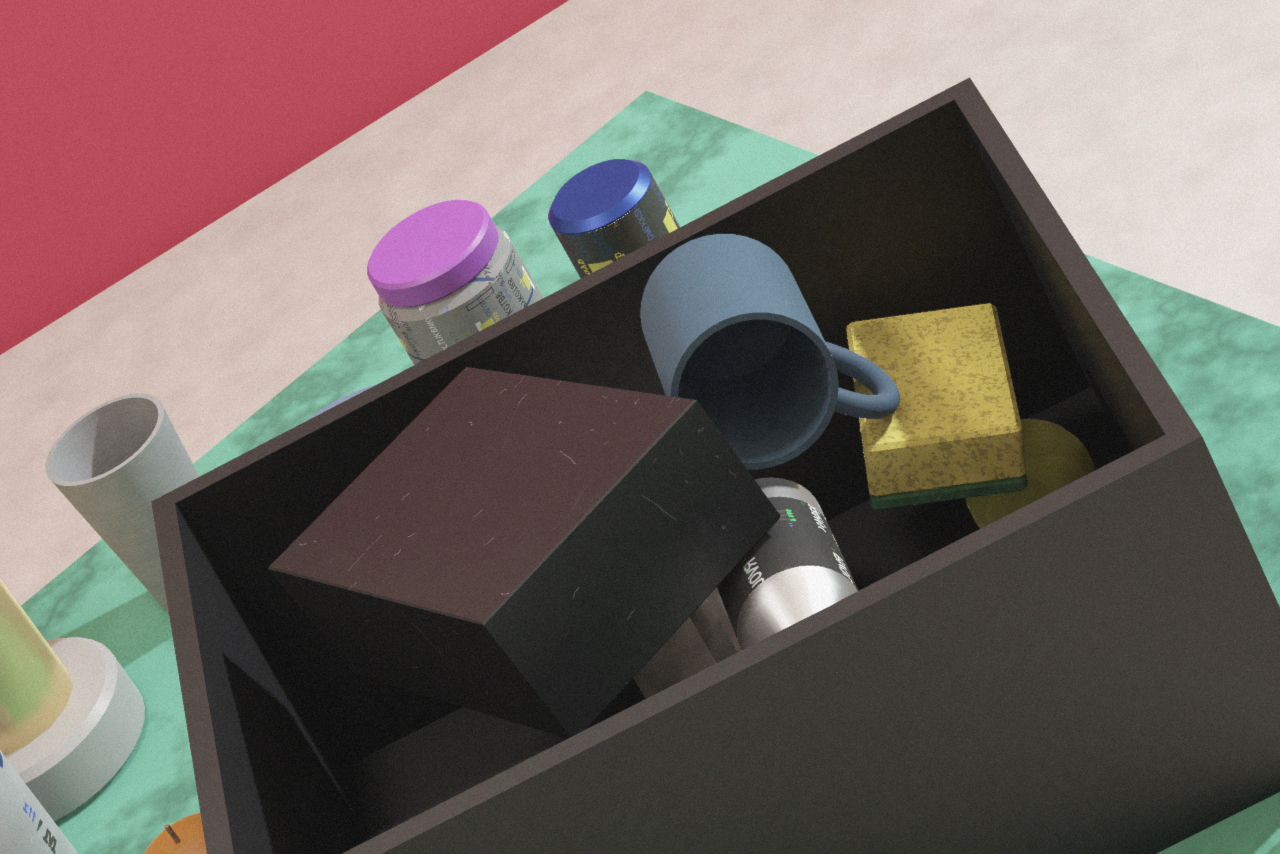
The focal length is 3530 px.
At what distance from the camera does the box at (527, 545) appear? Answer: 1.35 meters.
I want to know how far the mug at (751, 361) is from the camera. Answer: 1.51 meters.
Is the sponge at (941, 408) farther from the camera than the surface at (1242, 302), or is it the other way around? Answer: The surface at (1242, 302).
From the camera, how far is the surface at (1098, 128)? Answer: 3.44 meters.
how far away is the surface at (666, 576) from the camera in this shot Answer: 1.36 meters.
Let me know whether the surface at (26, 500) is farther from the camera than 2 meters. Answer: Yes.
